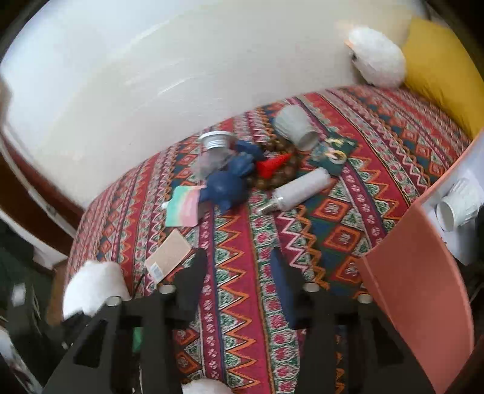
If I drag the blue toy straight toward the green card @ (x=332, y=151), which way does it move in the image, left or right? right
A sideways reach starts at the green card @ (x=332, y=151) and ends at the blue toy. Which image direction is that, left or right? left
